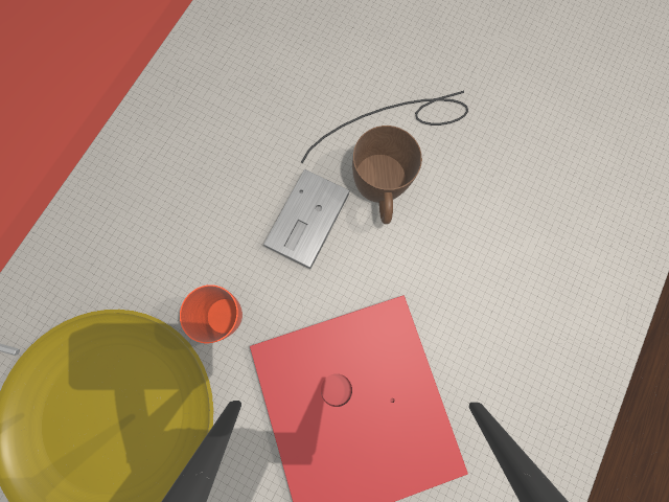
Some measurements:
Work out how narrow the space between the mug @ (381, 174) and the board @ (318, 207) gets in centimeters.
1.0

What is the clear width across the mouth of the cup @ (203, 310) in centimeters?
5.6

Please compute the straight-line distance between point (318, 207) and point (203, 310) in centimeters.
17.9

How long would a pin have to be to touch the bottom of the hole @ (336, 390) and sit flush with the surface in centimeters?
1.1

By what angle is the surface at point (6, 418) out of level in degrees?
34

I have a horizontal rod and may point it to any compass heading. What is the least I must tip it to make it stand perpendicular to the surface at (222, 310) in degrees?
90

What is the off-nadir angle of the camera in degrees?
11

